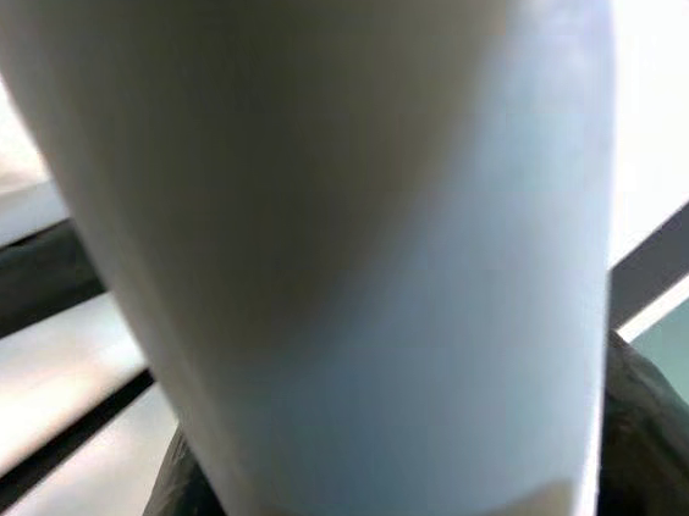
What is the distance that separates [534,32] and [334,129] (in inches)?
0.86

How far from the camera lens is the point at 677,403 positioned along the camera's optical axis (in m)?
0.063

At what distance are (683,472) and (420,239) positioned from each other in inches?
1.69

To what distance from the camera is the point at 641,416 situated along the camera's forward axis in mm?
62

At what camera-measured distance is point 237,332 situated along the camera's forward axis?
0.057 meters

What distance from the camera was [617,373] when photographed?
65mm

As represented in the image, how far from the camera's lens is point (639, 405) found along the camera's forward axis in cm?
6.2

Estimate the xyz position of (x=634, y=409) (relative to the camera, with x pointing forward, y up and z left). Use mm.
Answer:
(62, -19, -37)

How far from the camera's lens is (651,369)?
0.067 meters

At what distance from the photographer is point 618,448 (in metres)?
0.064

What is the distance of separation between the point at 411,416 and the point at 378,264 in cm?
2.0

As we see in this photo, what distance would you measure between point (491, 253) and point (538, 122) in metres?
0.014

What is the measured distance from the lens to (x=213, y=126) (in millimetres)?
47

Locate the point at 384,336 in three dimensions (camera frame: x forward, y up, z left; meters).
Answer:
(0.054, -0.009, -0.004)

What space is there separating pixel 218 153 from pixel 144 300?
0.080ft

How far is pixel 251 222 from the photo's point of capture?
5.1 cm

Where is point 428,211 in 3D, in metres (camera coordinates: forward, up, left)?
(0.049, 0.005, -0.008)

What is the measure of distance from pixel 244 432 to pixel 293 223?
29mm
